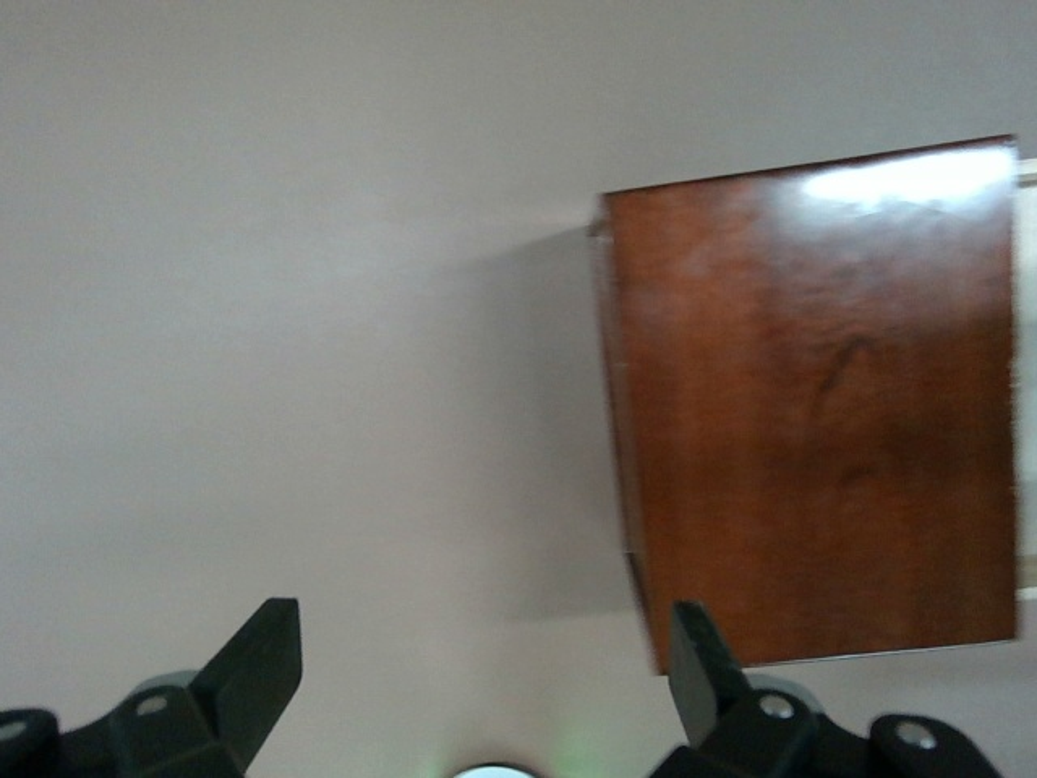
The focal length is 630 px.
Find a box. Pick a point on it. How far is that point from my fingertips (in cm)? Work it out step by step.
Where the fingertips would meet: pixel (484, 633), depth ≈ 16.4 cm
Box: pixel (819, 407), depth ≈ 41.8 cm
Ahead = object depth - fingertip depth = 41.8 - 16.4 = 25.4 cm
Right of the fingertips ≈ 20.8 cm
Down from the fingertips ≈ -5.4 cm
Straight-line distance = √(ahead² + right² + down²) = √(25.4² + 20.8² + (-5.4)²) = 33.3 cm
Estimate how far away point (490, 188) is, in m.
0.61
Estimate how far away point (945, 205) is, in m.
0.39
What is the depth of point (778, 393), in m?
0.42
